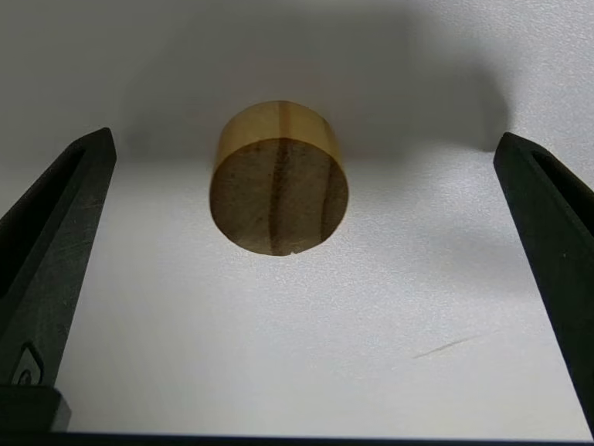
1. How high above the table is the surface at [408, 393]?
0.000m
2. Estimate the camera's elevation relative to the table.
0.123m
